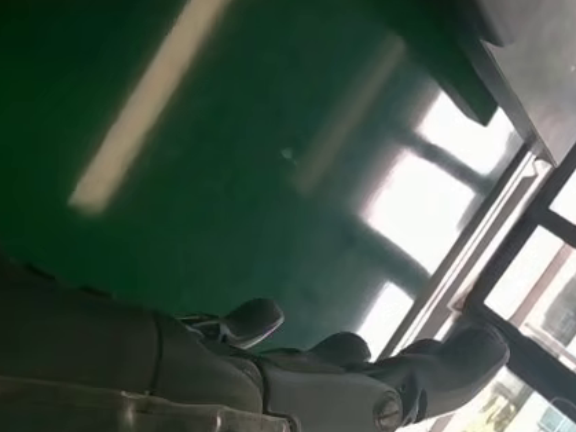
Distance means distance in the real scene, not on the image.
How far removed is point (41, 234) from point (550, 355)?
80.49 inches

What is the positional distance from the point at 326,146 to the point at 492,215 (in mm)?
335

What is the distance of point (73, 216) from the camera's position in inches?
11.17

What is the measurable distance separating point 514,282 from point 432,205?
1.770 metres

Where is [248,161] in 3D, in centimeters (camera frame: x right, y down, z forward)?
(-2.2, -3.1, 34.0)

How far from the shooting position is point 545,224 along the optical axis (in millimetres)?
2078

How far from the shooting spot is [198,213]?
1.102 feet

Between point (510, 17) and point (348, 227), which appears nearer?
point (510, 17)

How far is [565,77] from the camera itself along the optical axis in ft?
1.542

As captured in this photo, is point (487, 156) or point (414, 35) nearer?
point (414, 35)

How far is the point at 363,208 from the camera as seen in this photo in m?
0.452

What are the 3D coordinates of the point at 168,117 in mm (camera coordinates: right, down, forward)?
(-56, -47, 288)

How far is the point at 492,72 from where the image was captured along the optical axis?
0.408m

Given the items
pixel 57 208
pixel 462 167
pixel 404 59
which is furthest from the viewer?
pixel 462 167

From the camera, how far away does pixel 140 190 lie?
0.988 ft

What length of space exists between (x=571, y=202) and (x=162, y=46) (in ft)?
6.888

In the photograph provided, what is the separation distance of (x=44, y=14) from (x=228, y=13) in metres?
0.084

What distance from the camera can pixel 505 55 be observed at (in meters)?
0.387

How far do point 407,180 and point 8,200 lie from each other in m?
0.305

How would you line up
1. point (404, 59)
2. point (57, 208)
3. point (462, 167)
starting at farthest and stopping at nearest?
point (462, 167), point (404, 59), point (57, 208)

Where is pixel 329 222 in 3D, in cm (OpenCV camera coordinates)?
(3.1, 0.4, 43.1)

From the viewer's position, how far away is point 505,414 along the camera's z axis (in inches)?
84.41

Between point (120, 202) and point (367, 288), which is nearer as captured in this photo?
point (120, 202)
